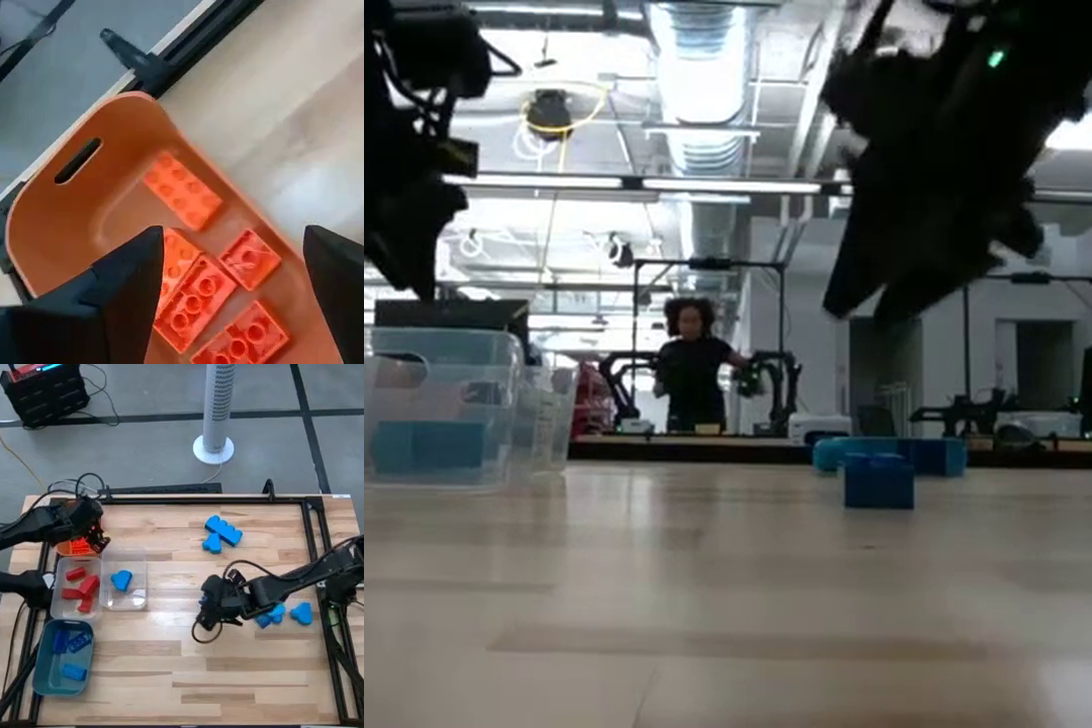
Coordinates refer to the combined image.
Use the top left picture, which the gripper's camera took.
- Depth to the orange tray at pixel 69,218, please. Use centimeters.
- 27.3 cm.
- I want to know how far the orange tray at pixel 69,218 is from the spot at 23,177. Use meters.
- 0.085 m.
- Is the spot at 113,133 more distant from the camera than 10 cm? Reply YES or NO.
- YES.
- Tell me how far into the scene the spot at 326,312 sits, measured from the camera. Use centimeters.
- 9.0 cm.
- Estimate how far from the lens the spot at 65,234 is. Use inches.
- 10.6 in.
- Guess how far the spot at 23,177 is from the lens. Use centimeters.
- 32.3 cm.
